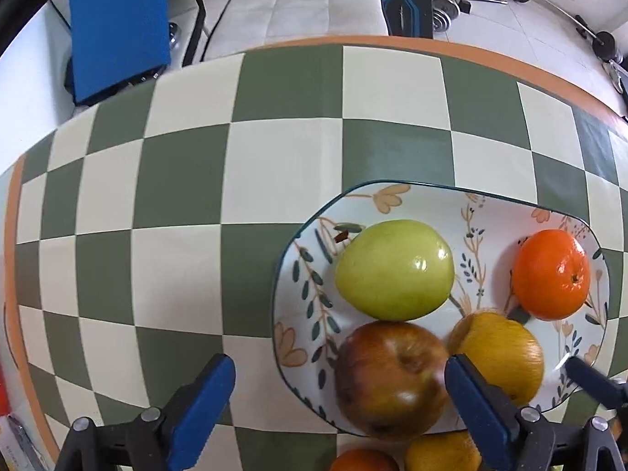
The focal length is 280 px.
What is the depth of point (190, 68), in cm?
16.3
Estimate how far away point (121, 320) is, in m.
0.175
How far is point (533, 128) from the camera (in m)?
0.177
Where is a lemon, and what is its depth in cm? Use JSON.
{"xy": [441, 464], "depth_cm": 14.4}
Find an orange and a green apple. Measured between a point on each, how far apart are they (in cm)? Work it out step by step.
Orange: pixel (550, 274), depth ≈ 13.4 cm
Green apple: pixel (395, 272), depth ≈ 12.4 cm
Difference in the image plane ≈ 10.2 cm
Depth difference = 13.4 − 12.4 = 1.0 cm
Total distance = √(difference in the image plane² + depth difference²) = √(10.2² + 1.0²) = 10.2 cm
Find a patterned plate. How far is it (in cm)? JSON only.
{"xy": [484, 229], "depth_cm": 16.7}
